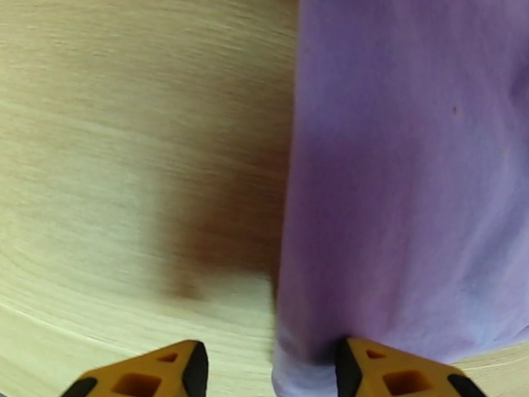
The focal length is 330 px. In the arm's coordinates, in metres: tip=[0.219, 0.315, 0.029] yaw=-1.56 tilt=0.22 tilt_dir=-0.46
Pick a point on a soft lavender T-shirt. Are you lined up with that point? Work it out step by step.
Soft lavender T-shirt: at (429, 228)
Going straight down, the gripper lands at: (266, 312)
Offset right in the image: about 0.055 m
Offset up in the image: about 0.031 m
Image right, in the arm's axes = (cos(yaw), sin(yaw)) = (cos(-1.56), sin(-1.56)) = (0.011, -1.000)
Image up, in the arm's axes = (-sin(yaw), cos(yaw)) = (1.000, 0.011)
Move = offset right * image right + offset up * image up = 0.055 * (0.011, -1.000) + 0.031 * (1.000, 0.011) = (0.032, -0.055) m
Target = tip + move = (0.219, 0.315) + (0.032, -0.055) = (0.251, 0.260) m
Length of the move = sqrt(0.032^2 + (-0.055)^2) = 0.064 m
Lined up (within 0.02 m)? 0.064 >= 0.02, so no
